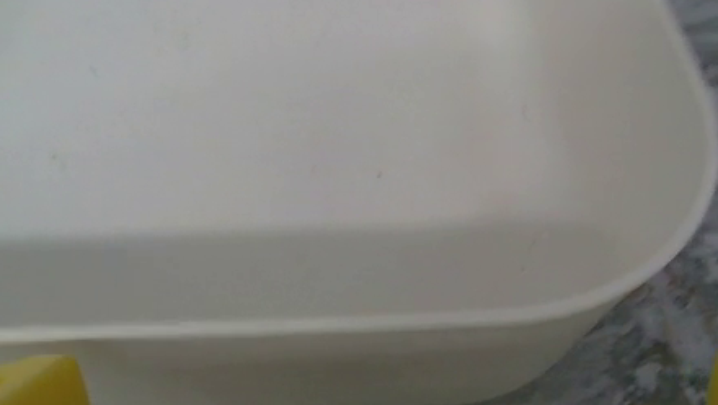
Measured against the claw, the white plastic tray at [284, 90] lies left.
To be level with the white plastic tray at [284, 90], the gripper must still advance 14.5cm.
